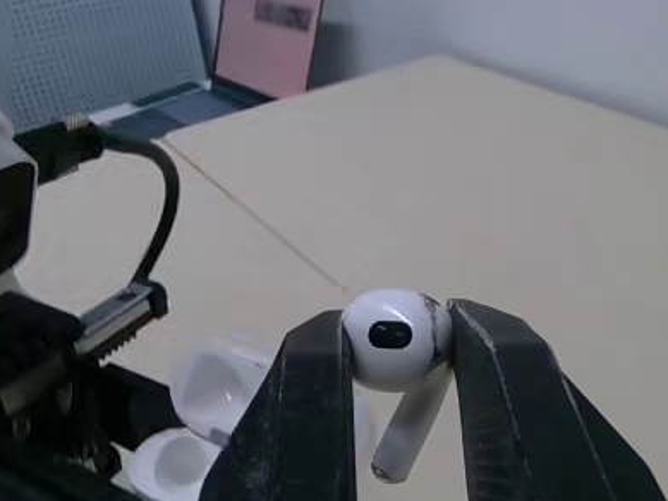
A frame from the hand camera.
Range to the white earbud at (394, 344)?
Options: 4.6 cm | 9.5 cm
9.5 cm
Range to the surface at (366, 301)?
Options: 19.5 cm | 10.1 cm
10.1 cm
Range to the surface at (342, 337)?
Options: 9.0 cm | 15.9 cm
9.0 cm
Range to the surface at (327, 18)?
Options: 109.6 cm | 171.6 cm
109.6 cm
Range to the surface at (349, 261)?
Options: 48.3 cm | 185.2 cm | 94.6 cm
48.3 cm
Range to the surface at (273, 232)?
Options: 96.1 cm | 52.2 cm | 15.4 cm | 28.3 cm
52.2 cm
